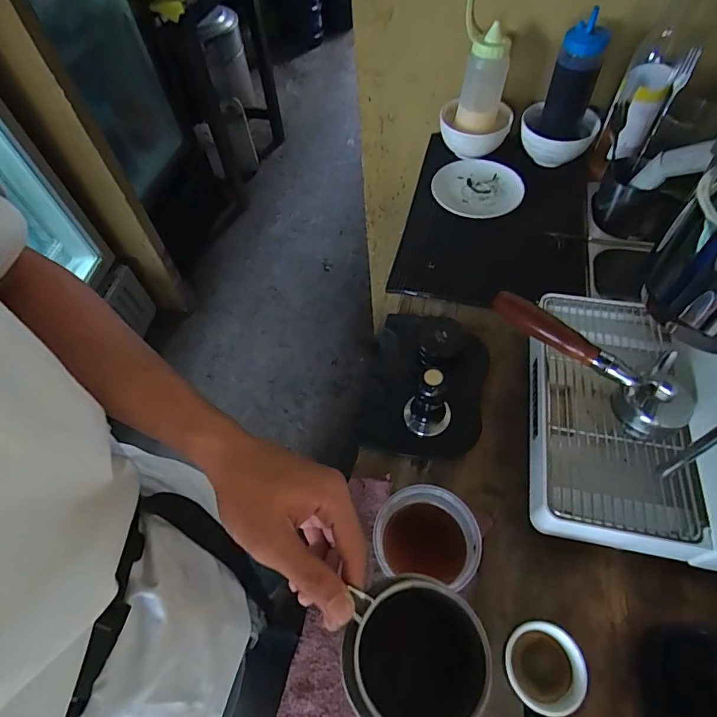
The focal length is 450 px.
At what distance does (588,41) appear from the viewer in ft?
2.296

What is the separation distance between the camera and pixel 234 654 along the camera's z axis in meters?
0.355

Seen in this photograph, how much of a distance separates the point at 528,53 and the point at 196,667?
0.932 m

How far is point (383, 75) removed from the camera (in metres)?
0.838

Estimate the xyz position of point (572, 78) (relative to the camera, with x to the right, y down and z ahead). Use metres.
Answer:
(0.356, -0.465, 0.746)

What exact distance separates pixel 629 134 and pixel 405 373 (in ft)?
2.026

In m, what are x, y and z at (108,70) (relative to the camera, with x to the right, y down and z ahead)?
(-0.776, -0.895, 1.393)

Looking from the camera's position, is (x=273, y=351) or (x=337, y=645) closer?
(x=337, y=645)

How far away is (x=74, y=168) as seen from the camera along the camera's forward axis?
113.6cm

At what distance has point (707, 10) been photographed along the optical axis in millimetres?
660

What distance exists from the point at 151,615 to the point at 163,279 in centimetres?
141.8

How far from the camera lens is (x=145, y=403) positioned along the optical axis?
0.307 m

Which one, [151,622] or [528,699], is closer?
[151,622]

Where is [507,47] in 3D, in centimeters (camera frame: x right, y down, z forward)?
(24.3, -50.9, 73.3)

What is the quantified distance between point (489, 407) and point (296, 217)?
61.45 inches

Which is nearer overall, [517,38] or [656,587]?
[656,587]

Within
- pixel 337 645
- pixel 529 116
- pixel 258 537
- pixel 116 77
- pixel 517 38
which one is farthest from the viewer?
pixel 116 77

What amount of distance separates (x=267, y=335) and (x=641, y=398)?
50.71 inches

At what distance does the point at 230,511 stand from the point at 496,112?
872mm

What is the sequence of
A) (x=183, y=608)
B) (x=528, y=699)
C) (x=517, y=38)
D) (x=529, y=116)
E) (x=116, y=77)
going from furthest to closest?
(x=116, y=77) → (x=529, y=116) → (x=517, y=38) → (x=528, y=699) → (x=183, y=608)

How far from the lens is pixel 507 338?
24.16 inches

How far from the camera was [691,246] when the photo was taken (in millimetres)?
316

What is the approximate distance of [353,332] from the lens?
1.559m
